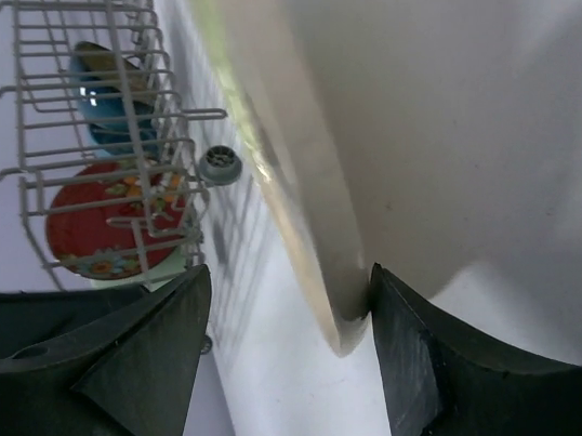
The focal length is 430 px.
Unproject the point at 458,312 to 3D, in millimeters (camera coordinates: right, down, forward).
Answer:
(63, 36, 158)

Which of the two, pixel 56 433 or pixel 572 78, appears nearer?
pixel 56 433

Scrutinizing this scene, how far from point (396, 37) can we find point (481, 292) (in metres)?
0.10

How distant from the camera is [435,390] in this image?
0.08m

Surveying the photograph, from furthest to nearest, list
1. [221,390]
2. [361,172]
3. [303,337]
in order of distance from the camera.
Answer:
[221,390] → [303,337] → [361,172]

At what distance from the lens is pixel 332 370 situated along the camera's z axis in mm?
282

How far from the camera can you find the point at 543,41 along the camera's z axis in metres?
0.11

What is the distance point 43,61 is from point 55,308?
2.030ft

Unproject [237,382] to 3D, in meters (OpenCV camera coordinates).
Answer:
(-0.078, 0.241, 0.618)

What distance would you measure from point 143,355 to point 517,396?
75 millimetres

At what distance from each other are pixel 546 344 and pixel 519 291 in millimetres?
17

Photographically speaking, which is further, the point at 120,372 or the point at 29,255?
the point at 29,255

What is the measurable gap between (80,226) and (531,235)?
487 millimetres

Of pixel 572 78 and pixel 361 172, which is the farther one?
pixel 361 172

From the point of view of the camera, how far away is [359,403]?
0.25 metres

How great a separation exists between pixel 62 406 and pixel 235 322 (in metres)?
0.50

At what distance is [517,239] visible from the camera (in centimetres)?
12.7

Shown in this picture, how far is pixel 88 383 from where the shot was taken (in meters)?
0.07

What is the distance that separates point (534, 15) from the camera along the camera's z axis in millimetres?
108

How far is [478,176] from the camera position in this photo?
5.39 inches

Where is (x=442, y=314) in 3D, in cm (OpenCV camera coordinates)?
(3.6, 2.3, 9.8)

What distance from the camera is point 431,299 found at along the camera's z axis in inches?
6.74

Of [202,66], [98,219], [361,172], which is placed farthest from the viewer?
[98,219]
